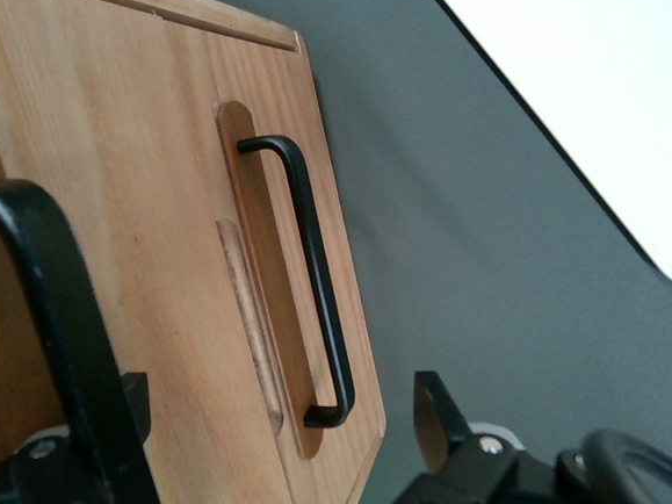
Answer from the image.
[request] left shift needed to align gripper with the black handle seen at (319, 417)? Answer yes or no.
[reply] No
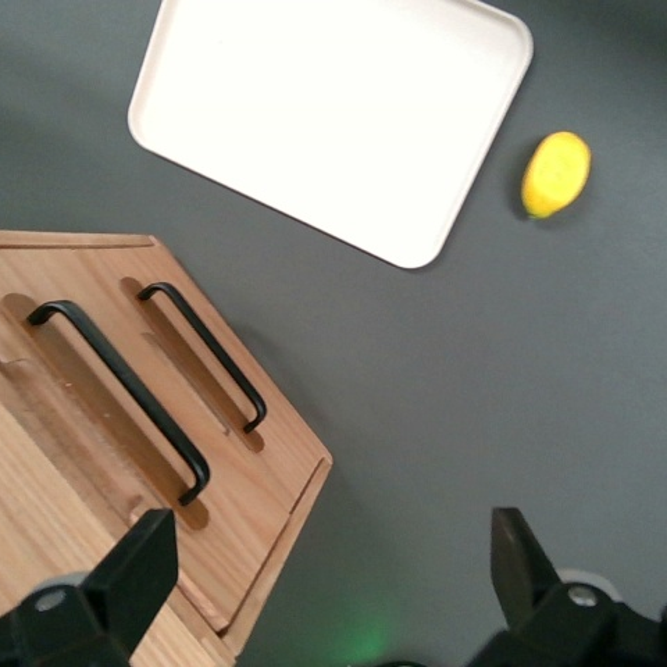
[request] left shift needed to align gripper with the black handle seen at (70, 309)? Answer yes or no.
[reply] Yes
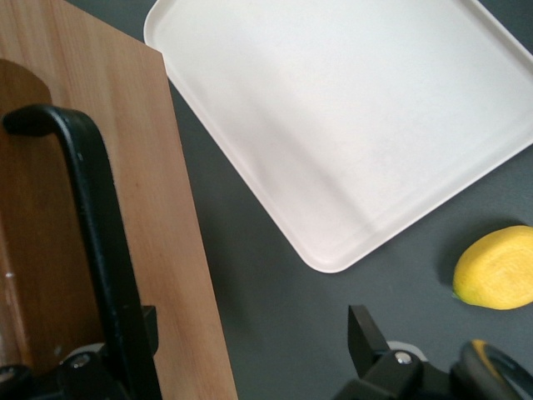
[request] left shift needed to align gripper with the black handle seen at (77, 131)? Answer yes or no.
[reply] Yes
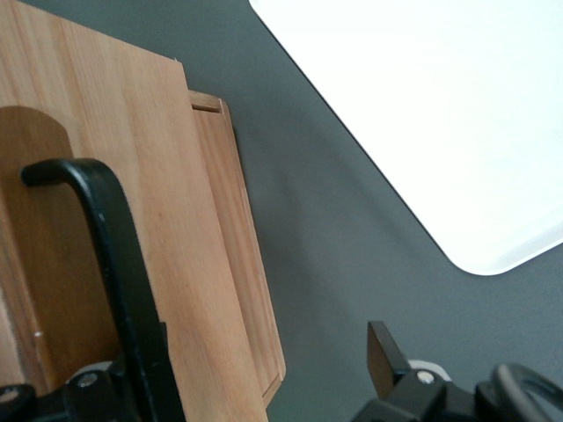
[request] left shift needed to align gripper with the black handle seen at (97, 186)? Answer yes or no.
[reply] Yes
